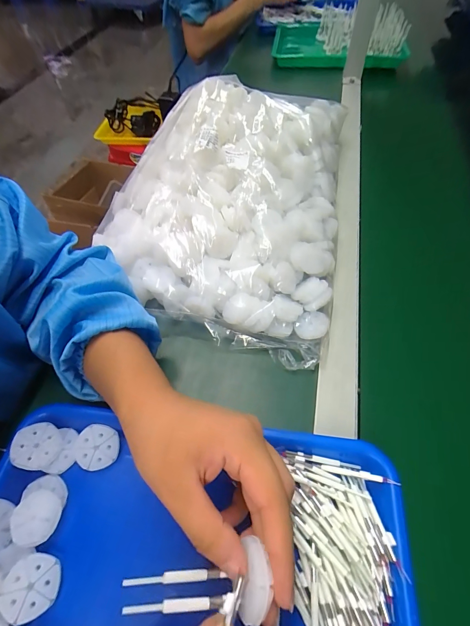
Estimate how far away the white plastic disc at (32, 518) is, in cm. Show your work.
Endpoints: (35, 491), (35, 547)
Actual size ≈ 4.5 cm
Apparent size = 547 - 491 = 56 px
Focal length ≈ 310 px
Depth = focal length * actual size / apparent size = 310 * 4.5 / 56 = 24.9 cm
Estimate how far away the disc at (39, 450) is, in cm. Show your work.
Endpoints: (10, 446), (62, 446)
Actual size ≈ 4.6 cm
Apparent size = 62 - 10 = 52 px
Depth = focal length * actual size / apparent size = 310 * 4.6 / 52 = 27.4 cm
